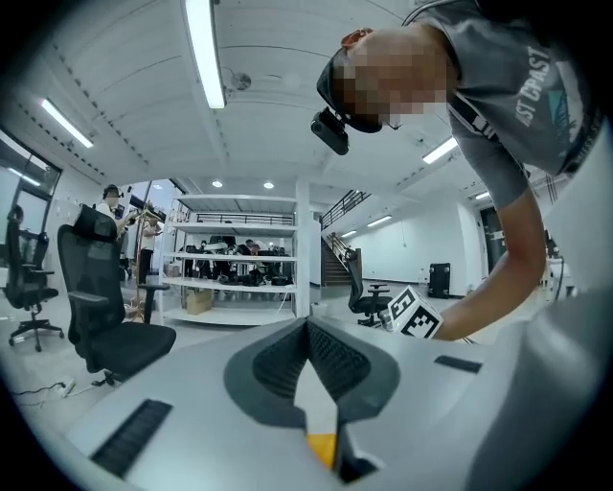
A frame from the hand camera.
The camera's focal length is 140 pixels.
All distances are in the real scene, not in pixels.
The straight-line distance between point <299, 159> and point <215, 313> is 11.1 feet.
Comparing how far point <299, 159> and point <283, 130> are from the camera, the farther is point <299, 159>.
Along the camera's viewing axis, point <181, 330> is 5.0 feet out.
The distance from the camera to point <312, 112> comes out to 5.6 feet.
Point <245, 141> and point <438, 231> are 18.5 feet apart.
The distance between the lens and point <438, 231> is 11.8 feet.
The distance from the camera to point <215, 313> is 6.7 feet.
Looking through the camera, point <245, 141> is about 7.2 feet away.
